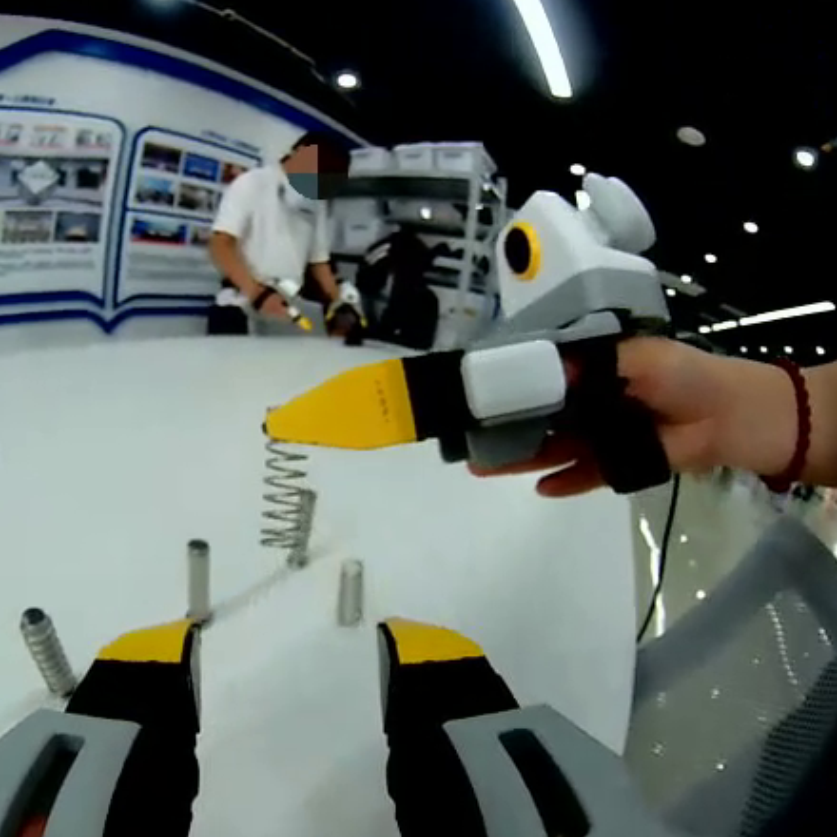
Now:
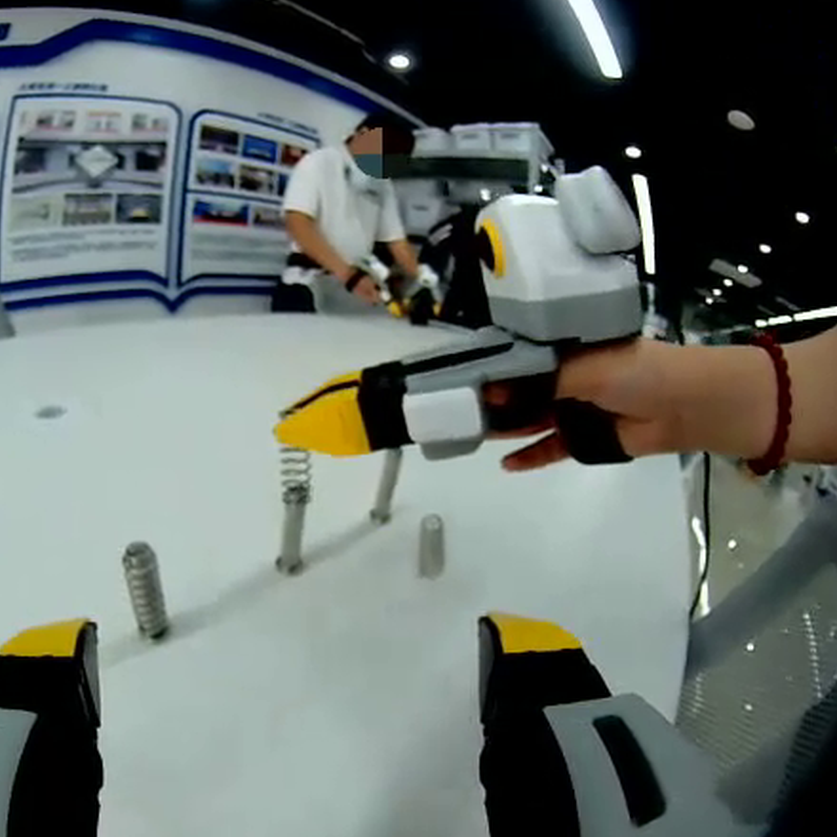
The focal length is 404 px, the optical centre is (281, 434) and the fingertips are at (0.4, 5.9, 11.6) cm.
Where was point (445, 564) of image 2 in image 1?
[366, 611]
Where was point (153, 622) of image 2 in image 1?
[60, 683]
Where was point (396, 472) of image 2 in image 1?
[310, 518]
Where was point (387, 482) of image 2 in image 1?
[303, 526]
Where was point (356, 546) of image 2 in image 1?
[271, 594]
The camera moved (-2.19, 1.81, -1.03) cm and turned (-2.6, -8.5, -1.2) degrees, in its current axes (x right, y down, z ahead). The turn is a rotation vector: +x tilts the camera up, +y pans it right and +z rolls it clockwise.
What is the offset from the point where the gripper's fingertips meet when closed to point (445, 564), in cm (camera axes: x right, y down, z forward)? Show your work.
Match in image 1: (366, 611)
Lens distortion: noticeable, but triangulation still works here
With the camera's turn undone = (366, 611) rotated by (2.6, 8.5, 1.2) degrees = (425, 599)
Shift in y = 599 - 564 = 35 px
Pixels from centre = 599 - 434 = 165 px
Depth = (focal length * move down - pixels from centre * move ahead) / shift = (404 * 1.81 - 165 * (-1.03)) / 35 = (731.24 - (-169.95)) / 35 = 901.19 / 35 = 25.7 cm
Right of the camera: about 11.6 cm
Down from the camera: about 9.2 cm
From the fingertips = (right, down, depth) - fingertips = (11.6, 9.2, 25.7) - (0.4, 5.9, 11.6) = (11.2, 3.3, 14.1) cm
Between the fingers? no
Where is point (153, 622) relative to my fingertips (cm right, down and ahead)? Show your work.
Match in image 1: (60, 683)
Lens distortion: too large to triangulate
Estimated depth: about 17.4 cm
Right of the camera: about -6.2 cm
Down from the camera: about 9.2 cm
From the fingertips = (right, down, depth) - fingertips = (-6.2, 9.2, 17.4) - (0.4, 5.9, 11.6) = (-6.6, 3.3, 5.8) cm
Between the fingers? no
